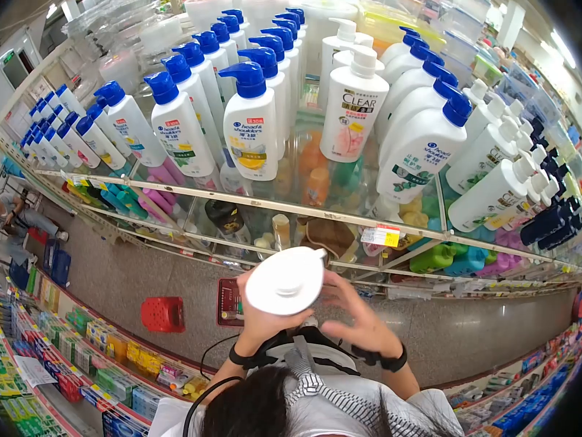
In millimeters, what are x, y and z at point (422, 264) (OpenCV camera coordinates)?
(424, 146, 616)

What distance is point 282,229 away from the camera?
595mm

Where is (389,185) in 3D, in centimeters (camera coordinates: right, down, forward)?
(17.1, -5.7, 35.7)

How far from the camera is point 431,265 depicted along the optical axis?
57.5 centimetres

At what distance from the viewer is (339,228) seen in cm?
68.4

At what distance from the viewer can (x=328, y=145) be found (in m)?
0.395

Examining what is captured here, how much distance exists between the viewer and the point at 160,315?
1099 millimetres

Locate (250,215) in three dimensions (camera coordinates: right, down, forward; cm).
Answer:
(-27.0, -2.3, 149.2)

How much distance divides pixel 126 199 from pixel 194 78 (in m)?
0.570

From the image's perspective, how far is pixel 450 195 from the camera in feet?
1.321

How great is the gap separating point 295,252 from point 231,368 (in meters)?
0.244

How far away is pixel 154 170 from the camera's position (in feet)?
2.109

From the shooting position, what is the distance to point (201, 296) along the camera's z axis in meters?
1.343

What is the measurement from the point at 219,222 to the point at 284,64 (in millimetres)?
449

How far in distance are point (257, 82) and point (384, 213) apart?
0.458 meters

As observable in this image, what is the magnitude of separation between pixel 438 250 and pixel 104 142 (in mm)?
894

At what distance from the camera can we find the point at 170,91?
9.01 inches
